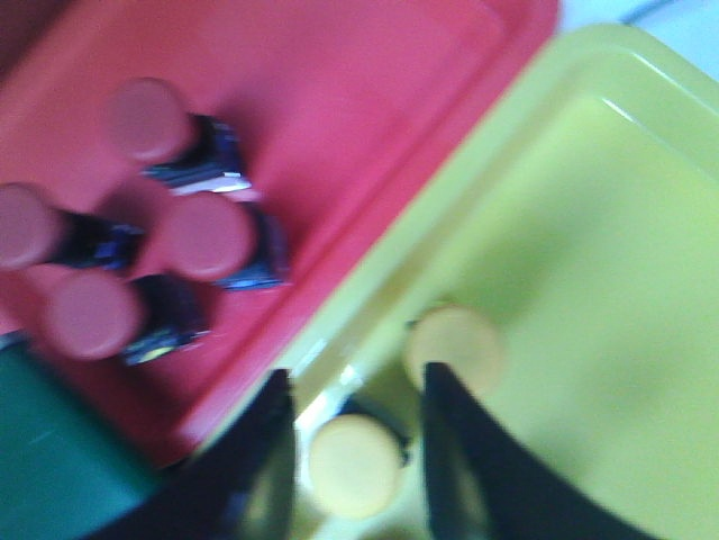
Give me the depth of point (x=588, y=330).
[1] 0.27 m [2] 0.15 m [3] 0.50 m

1

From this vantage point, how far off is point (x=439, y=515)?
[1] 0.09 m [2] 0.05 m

1

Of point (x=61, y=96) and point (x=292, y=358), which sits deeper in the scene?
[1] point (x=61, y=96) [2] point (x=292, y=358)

1

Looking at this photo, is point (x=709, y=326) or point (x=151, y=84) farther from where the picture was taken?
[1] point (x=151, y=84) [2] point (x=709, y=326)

2

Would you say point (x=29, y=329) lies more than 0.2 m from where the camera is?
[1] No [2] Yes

2

